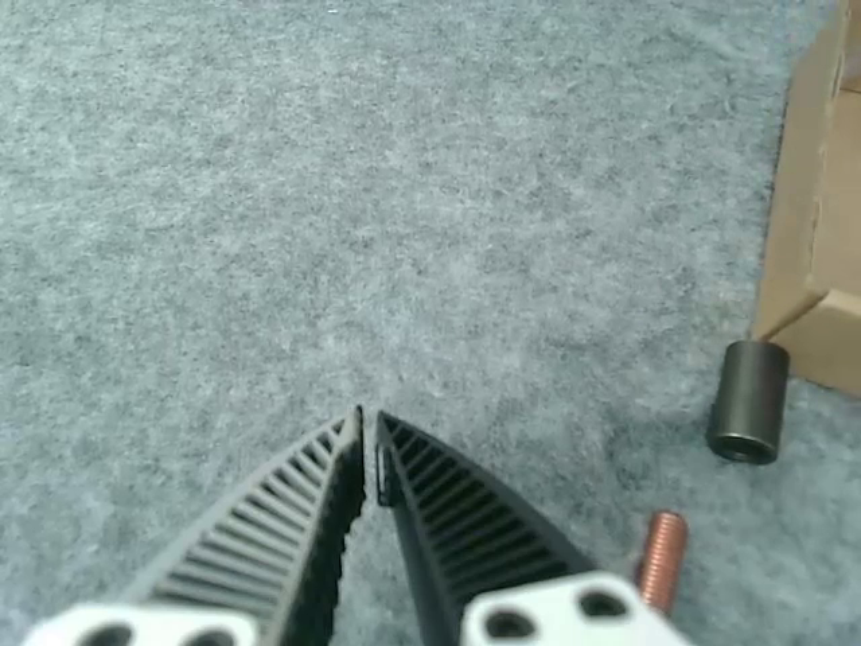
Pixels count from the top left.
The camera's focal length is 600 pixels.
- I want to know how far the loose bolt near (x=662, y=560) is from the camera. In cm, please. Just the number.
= 16.2
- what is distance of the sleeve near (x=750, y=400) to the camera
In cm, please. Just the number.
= 17.7
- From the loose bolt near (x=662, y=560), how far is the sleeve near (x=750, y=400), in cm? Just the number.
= 5.4
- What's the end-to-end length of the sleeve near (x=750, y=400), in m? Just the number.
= 0.036
